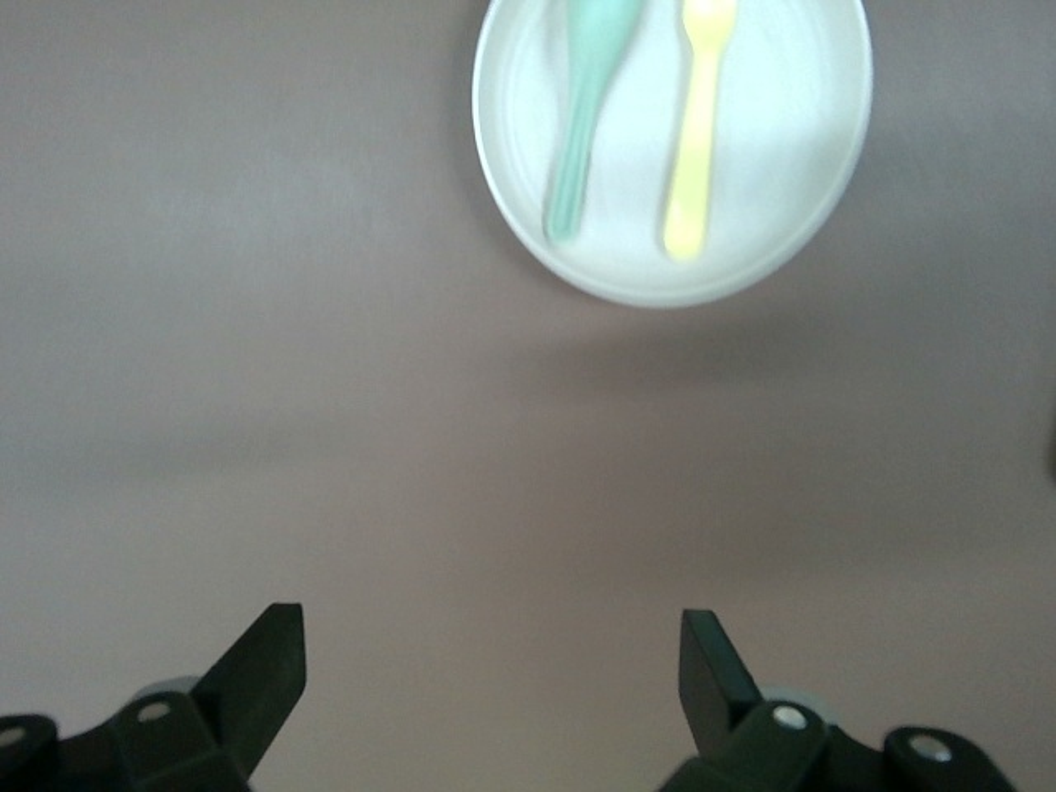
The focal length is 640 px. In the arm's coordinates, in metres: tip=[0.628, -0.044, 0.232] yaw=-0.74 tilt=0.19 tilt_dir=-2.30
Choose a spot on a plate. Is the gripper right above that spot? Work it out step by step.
Plate: at (794, 99)
Where the gripper would land: (514, 400)
Error right in the picture ≈ 0.153 m
Error up in the picture ≈ 0.166 m
Picture right, in the arm's axes = (cos(yaw), sin(yaw)) = (cos(-0.74), sin(-0.74)) = (0.738, -0.674)
Picture up, in the arm's axes = (-sin(yaw), cos(yaw)) = (0.674, 0.738)
Move = error right × picture right + error up × picture up = 0.153 × (0.738, -0.674) + 0.166 × (0.674, 0.738) = (0.225, 0.019) m
New position = tip + move = (0.628, -0.044) + (0.225, 0.019) = (0.853, -0.025) m
Distance to move = √(0.225² + 0.019²) = 0.226 m
Lined up (within 0.02 m)? 0.226 ≥ 0.02, so no
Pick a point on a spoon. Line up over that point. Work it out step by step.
Spoon: at (603, 25)
Where the gripper would land: (514, 400)
Error right in the picture ≈ 0.048 m
Error up in the picture ≈ 0.200 m
Picture right, in the arm's axes = (cos(yaw), sin(yaw)) = (cos(-0.74), sin(-0.74)) = (0.738, -0.674)
Picture up, in the arm's axes = (-sin(yaw), cos(yaw)) = (0.674, 0.738)
Move = error right × picture right + error up × picture up = 0.048 × (0.738, -0.674) + 0.200 × (0.674, 0.738) = (0.170, 0.115) m
New position = tip + move = (0.628, -0.044) + (0.170, 0.115) = (0.798, 0.071) m
Distance to move = √(0.170² + 0.115²) = 0.205 m
Lined up before the move (within 0.02 m)? 0.205 ≥ 0.02, so no
